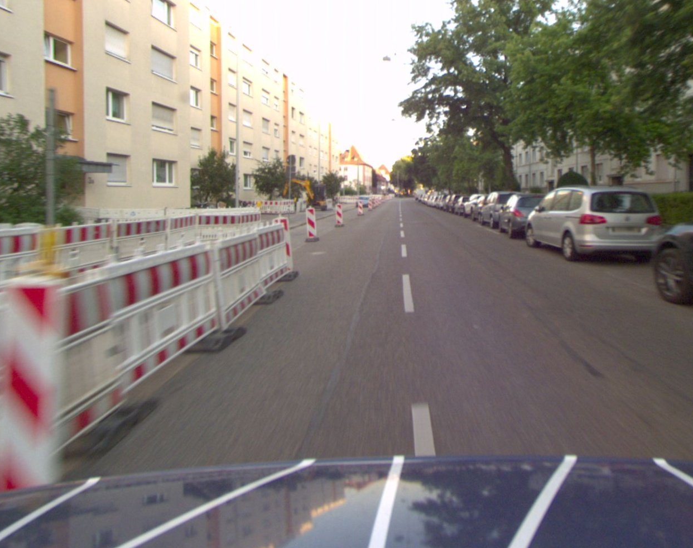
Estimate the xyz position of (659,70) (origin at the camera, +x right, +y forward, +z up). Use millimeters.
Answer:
(7747, 11205, 4958)

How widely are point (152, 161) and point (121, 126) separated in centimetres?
275

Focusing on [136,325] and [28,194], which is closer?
[136,325]

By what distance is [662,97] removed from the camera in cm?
1245

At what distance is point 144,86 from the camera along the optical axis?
24.0m

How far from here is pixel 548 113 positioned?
21.5 m

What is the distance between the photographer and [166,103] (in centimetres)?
2605

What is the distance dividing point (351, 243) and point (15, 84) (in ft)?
39.7

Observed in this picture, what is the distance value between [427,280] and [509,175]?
111 feet

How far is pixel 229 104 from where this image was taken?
39901 millimetres

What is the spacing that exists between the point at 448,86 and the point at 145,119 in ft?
75.7

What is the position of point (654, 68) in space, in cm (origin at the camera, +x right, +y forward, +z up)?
(801, 1179, 525)

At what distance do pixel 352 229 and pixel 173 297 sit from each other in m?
20.5

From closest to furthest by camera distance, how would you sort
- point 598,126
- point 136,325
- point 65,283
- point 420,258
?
point 136,325
point 65,283
point 420,258
point 598,126

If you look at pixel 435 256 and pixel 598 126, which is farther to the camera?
pixel 598 126

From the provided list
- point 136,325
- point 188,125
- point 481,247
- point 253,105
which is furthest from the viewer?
point 253,105

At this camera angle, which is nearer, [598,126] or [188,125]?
[598,126]

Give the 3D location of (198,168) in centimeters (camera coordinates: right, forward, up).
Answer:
(-990, 3537, 731)

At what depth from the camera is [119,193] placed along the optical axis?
22.8 metres

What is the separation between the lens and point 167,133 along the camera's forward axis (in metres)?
26.3

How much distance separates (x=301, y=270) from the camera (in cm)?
1218

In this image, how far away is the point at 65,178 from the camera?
15511 mm

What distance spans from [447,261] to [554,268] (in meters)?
2.55
